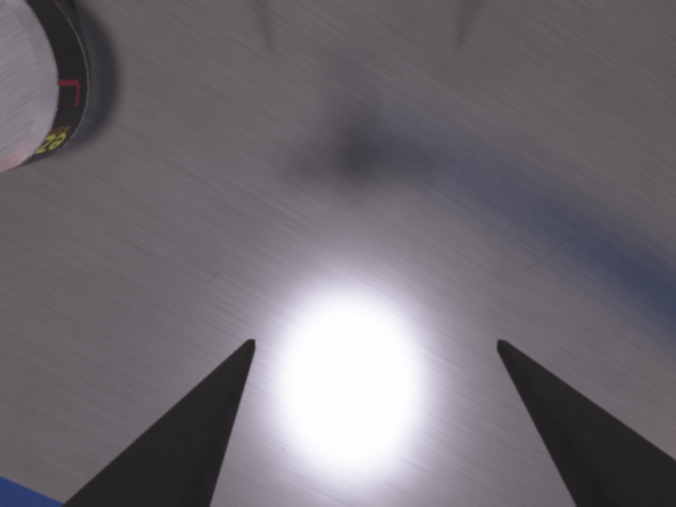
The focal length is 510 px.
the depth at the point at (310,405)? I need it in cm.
About 29 centimetres
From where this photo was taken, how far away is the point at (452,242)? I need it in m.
About 0.25 metres
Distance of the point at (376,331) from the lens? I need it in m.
About 0.27 metres
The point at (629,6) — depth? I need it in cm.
About 22 centimetres
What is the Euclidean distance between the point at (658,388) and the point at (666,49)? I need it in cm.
About 18 centimetres
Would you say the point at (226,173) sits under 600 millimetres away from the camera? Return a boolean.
True
